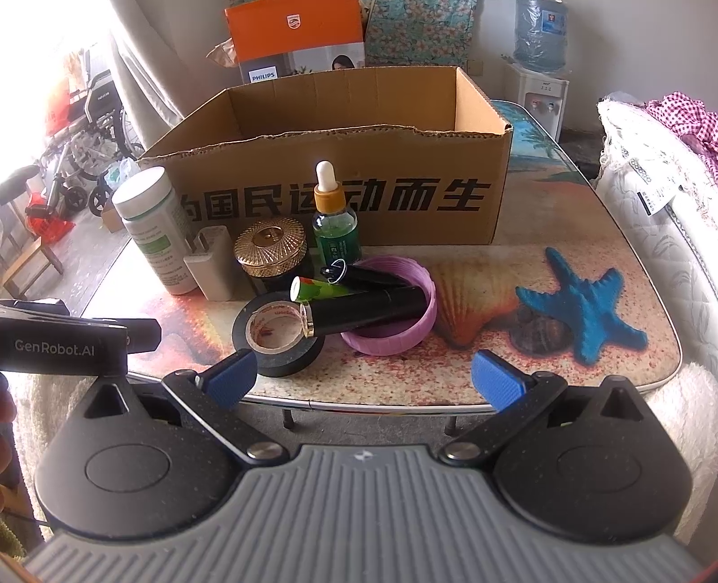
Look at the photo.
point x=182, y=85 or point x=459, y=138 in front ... point x=459, y=138
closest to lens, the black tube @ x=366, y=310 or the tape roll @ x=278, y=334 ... black tube
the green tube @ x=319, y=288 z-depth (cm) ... 21.3
